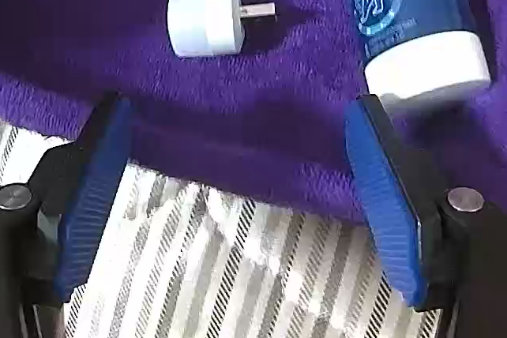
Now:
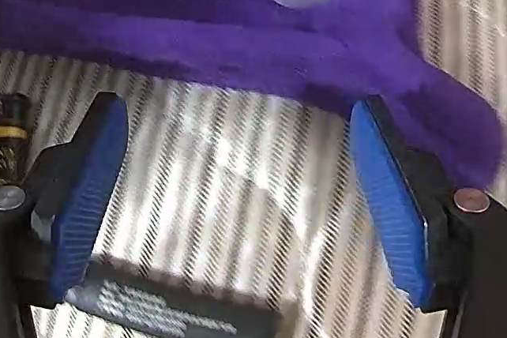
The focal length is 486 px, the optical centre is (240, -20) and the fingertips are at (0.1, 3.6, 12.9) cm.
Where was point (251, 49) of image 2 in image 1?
[342, 186]
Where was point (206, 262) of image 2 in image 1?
out of view
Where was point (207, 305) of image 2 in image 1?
out of view
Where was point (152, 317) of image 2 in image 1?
out of view
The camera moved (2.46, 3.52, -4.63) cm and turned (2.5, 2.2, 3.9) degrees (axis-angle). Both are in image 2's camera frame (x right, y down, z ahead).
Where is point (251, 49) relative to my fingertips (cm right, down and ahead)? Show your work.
In image 1: (342, 186)
Lens distortion: too large to triangulate
Depth by eye: about 15.1 cm
Right of the camera = (x - centre x) * depth / focal length = (251 - 240) * 15.1 / 486 = 0.3 cm
Down from the camera = (y - centre y) * depth / focal length = (49 - (-20)) * 15.1 / 486 = 2.1 cm
From the fingertips = (right, down, depth) - fingertips = (0.3, 2.1, 15.1) - (0.1, 3.6, 12.9) = (0.2, -1.5, 2.2) cm
Between the fingers? no
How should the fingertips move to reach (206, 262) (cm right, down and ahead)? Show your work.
In image 1: out of view, so can't triangulate
Depth by eye: about 15.0 cm
Right of the camera: about -1.2 cm
Down from the camera: about 9.9 cm
From the fingertips = (right, down, depth) - fingertips = (-1.2, 9.9, 15.0) - (0.1, 3.6, 12.9) = (-1.3, 6.3, 2.1) cm
Between the fingers? no
